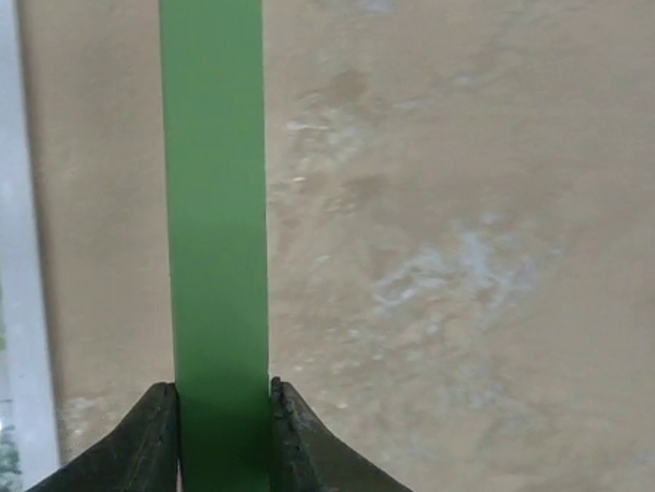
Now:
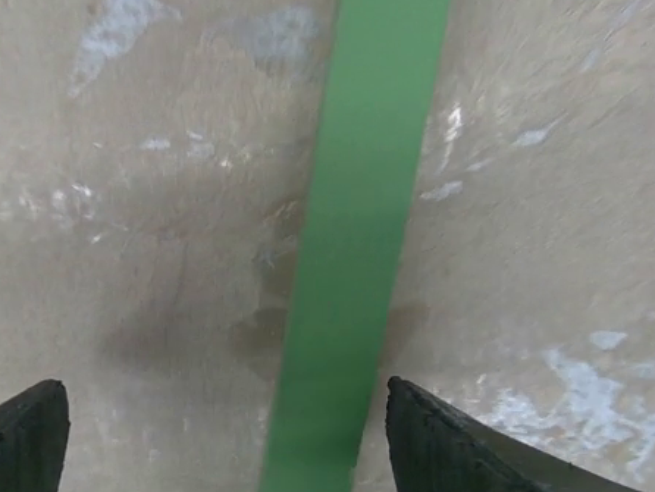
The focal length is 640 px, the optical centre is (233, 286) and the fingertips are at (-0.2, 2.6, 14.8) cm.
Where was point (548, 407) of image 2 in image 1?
[449, 259]
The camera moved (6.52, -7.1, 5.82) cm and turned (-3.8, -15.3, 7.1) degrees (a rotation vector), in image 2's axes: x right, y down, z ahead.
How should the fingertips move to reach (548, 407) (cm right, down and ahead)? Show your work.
Same point in image 1: (449, 259)
Lens distortion: small
Without the rotation = (449, 259) rotated by (3.8, 15.3, -7.1) degrees = (657, 167)
Parallax in y = 167 - 407 = -240 px
Pixels from centre = 167 - 286 = -119 px
Depth = (focal length · move down - pixels from centre · move ahead) / parallax = (640 · (-7.1) - (-119) · 5.82) / (-240) = (-4544 - (-692.58)) / (-240) = -3851.42 / (-240) = 16.0 cm
Right of the camera = (x - centre x) · depth / focal length = (548 - 233) · 16.0 / 640 = 7.9 cm
Down from the camera = (y - centre y) · depth / focal length = (407 - 286) · 16.0 / 640 = 3.0 cm
Offset = (right, down, depth) - fingertips = (7.9, 3.0, 16.0) - (-0.2, 2.6, 14.8) = (8.1, 0.4, 1.2) cm
Is that point where the fingertips would close? no
